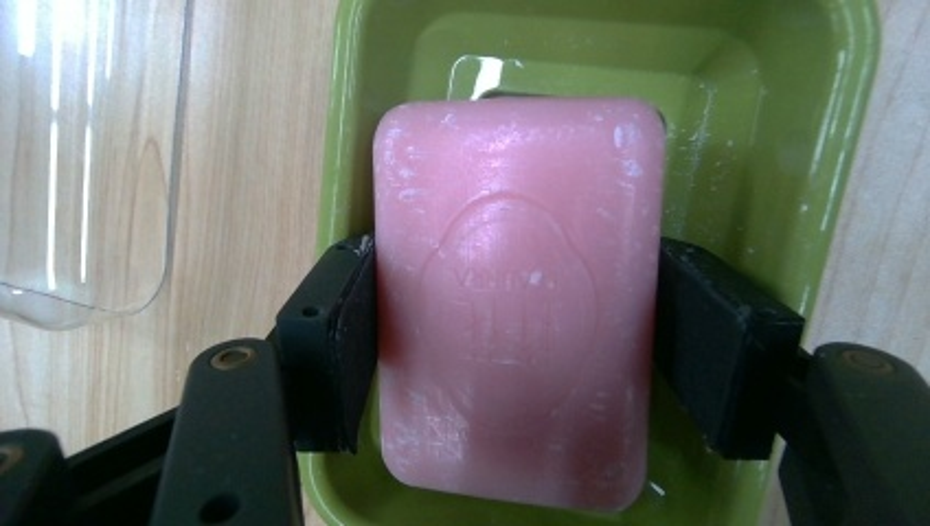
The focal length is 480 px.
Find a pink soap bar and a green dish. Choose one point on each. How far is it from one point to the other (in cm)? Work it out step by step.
Pink soap bar: pixel (518, 180), depth ≈ 7.6 cm
Green dish: pixel (753, 69), depth ≈ 9.1 cm
Offset in the image plane ≈ 5.3 cm
Depth offset = 9.1 - 7.6 = 1.5 cm
Distance = √(offset in the image plane² + depth offset²) = √(5.3² + 1.5²) = 5.5 cm
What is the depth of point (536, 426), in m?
0.084
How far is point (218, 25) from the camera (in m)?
0.136
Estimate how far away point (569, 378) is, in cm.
8.2
